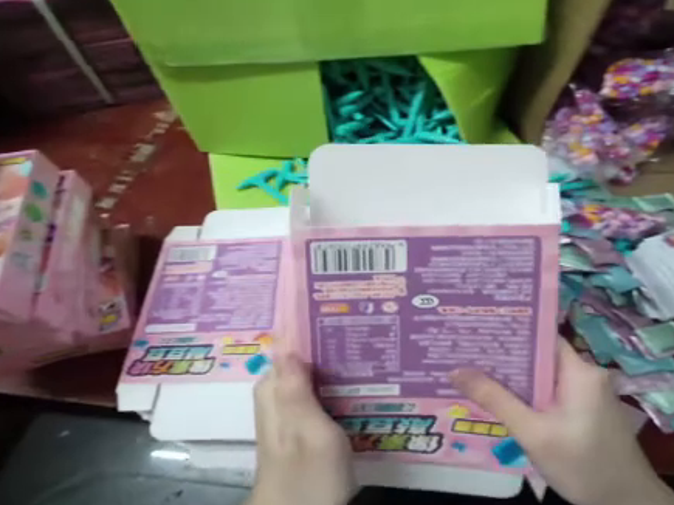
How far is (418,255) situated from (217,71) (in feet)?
1.368

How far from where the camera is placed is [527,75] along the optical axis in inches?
22.96

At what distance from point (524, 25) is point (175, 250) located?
46.0 centimetres

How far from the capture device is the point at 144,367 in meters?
0.422

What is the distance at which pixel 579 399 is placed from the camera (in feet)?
0.805

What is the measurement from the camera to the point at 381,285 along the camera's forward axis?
24.8 cm

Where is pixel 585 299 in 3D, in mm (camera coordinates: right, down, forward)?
(250, 61, 495)

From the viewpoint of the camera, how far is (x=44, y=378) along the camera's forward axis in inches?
32.93

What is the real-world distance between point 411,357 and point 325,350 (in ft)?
0.149

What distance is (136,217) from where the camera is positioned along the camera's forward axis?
0.634 meters

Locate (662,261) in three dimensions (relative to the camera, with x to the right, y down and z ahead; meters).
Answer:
(0.319, 0.010, 0.476)

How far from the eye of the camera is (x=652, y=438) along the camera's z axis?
437 millimetres

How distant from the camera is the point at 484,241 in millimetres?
237

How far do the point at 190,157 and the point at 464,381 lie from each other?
0.578 metres

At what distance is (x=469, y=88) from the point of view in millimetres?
521

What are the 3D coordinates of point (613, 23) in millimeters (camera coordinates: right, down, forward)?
(306, -336, 511)
